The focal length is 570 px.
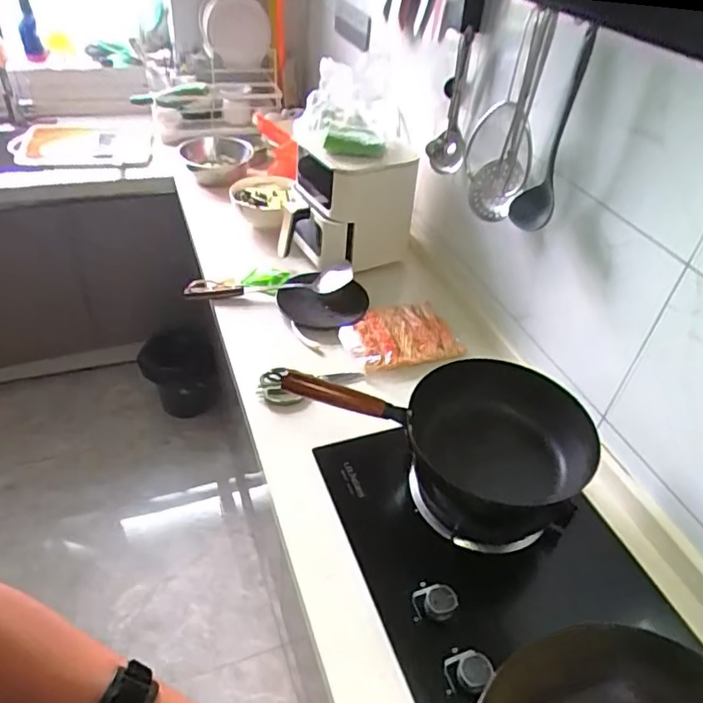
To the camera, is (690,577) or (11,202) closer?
(690,577)

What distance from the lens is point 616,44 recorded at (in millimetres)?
824

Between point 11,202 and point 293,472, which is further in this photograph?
point 11,202

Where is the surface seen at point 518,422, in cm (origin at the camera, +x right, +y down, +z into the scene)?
(27.2, 11.6, 92.3)

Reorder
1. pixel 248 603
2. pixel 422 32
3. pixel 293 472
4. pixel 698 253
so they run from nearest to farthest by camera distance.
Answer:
pixel 698 253
pixel 293 472
pixel 422 32
pixel 248 603

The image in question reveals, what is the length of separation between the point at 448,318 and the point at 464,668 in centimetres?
82.7

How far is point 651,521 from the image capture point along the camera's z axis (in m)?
0.90

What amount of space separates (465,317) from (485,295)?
3.86 inches

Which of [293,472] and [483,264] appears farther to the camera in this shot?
[483,264]

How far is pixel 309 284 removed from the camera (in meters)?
1.36

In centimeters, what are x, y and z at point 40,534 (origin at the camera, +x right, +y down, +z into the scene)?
(-98.3, 57.9, 179.3)

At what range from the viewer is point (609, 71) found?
0.86m

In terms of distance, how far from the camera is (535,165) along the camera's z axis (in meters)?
1.04

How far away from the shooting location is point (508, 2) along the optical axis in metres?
1.09

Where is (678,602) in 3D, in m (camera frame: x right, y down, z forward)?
(0.493, 0.378, 0.856)

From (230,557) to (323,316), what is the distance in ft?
2.96

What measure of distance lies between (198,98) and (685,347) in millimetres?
1574

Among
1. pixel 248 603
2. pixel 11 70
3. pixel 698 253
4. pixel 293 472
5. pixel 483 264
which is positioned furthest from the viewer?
pixel 11 70

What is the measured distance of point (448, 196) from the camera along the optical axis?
136.8 centimetres

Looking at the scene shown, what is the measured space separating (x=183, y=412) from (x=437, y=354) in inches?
49.88

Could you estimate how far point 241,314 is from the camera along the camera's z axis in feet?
4.40

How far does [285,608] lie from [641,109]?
57.34 inches

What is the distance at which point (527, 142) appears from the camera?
1.01 metres
